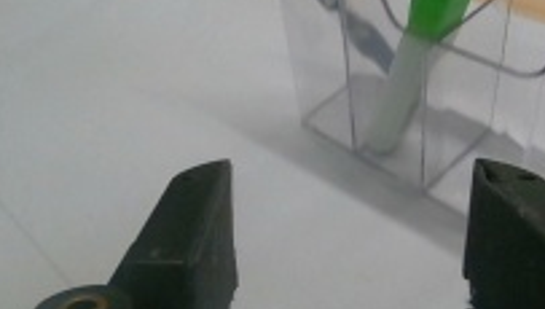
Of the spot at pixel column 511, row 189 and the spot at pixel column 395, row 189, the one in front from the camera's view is the spot at pixel column 511, row 189.
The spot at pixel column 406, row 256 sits 9.6 in from the camera.
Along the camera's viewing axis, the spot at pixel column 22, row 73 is 15.7 in out.
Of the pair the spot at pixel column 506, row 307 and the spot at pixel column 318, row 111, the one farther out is the spot at pixel column 318, row 111.
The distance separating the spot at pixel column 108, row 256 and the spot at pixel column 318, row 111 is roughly 4.8 in.
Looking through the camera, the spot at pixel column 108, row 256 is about 10.7 in away.
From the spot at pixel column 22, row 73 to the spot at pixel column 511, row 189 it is 14.9 in.
